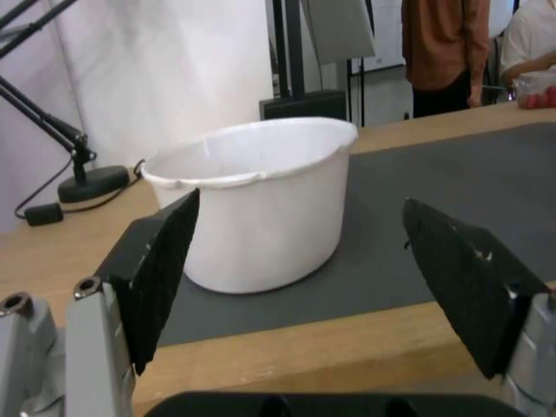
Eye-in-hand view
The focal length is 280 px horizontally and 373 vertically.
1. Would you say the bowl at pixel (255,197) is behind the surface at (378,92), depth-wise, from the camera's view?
no
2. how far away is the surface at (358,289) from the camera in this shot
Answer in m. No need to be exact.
Estimated at 0.26 meters.
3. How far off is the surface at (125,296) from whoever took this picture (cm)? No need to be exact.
The camera is 8 centimeters from the surface at (125,296).
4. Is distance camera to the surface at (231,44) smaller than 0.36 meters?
no
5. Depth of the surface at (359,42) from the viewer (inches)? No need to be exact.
About 69 inches from the camera.
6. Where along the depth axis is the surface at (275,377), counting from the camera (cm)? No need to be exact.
It's 20 centimeters away.
